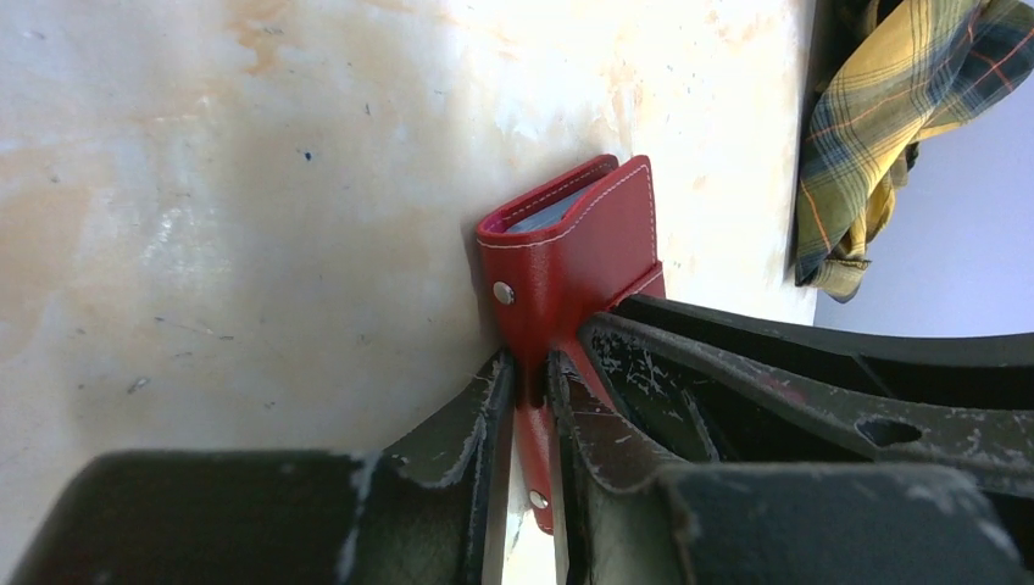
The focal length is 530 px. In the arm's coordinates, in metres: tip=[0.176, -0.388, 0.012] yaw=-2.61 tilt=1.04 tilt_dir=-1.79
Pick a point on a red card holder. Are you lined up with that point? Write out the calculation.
Red card holder: pixel (565, 268)
Where the gripper would land if lowered vertically: (525, 361)
Offset right in the image ≈ 0.002 m
Offset up in the image ≈ 0.028 m
Image right, in the arm's axes = (cos(yaw), sin(yaw)) = (cos(-2.61), sin(-2.61)) = (-0.862, -0.507)
Image up, in the arm's axes = (-sin(yaw), cos(yaw)) = (0.507, -0.862)
Move = offset right * image right + offset up * image up = 0.002 * (-0.862, -0.507) + 0.028 * (0.507, -0.862) = (0.012, -0.025) m
Target = tip + move = (0.176, -0.388) + (0.012, -0.025) = (0.188, -0.413) m
Distance to move = sqrt(0.012^2 + (-0.025)^2) = 0.028 m
Lined up (within 0.02 m)? 0.028 >= 0.02, so no
